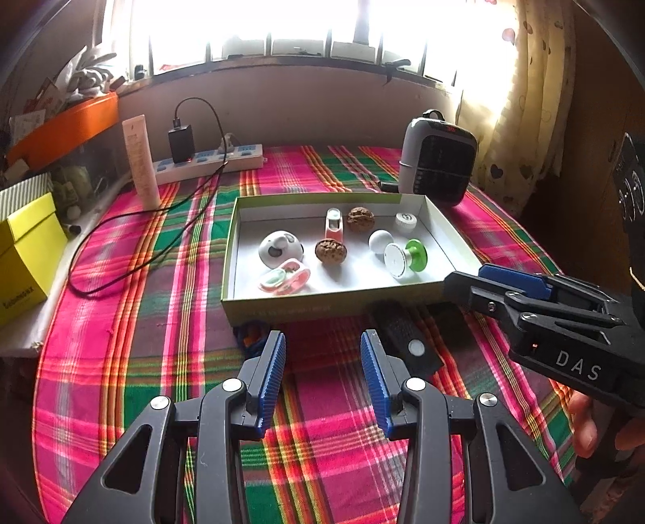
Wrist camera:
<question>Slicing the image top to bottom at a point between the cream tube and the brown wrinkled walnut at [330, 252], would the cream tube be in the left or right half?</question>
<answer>Left</answer>
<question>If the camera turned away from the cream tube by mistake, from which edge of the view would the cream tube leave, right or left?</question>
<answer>Left</answer>
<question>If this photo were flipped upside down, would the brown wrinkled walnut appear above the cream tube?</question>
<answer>Yes</answer>
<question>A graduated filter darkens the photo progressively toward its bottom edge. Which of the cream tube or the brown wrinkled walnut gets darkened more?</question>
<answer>The brown wrinkled walnut</answer>
